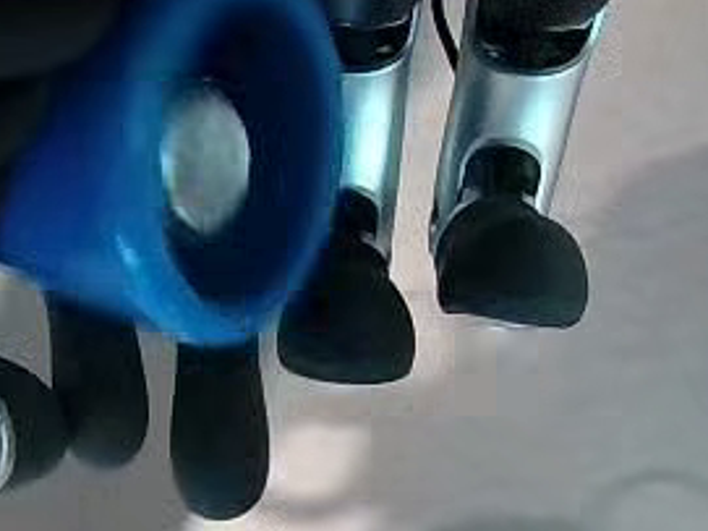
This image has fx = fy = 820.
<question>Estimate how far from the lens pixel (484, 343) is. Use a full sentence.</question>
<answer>The camera's distance to pixel (484, 343) comes out to 49.4 centimeters.</answer>
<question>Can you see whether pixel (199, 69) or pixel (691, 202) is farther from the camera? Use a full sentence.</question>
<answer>Given pixel (199, 69) and pixel (691, 202), the farther one from the lens is pixel (691, 202).</answer>
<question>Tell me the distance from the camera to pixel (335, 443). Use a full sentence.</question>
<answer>Pixel (335, 443) appears at a camera distance of 48.7 centimeters.</answer>
